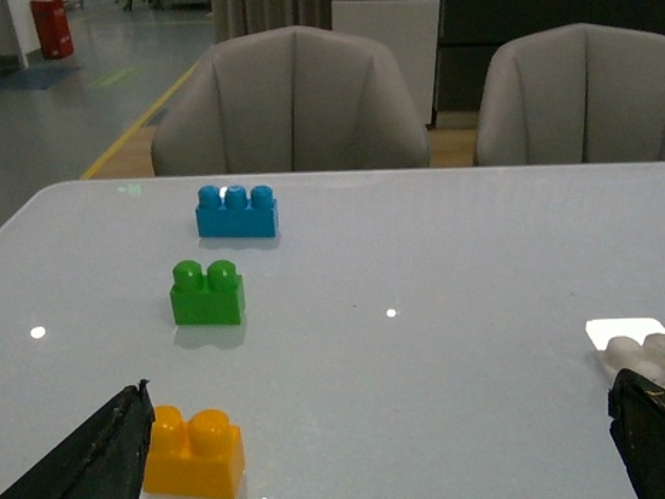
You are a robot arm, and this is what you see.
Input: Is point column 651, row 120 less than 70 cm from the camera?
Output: No
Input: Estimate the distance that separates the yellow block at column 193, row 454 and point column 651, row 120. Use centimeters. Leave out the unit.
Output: 100.0
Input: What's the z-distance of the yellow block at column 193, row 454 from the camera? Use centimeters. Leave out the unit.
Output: 36.2
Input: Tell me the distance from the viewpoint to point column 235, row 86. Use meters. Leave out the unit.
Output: 0.994
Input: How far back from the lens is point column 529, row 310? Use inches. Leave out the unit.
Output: 22.2
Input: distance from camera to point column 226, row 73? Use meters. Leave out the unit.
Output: 0.992
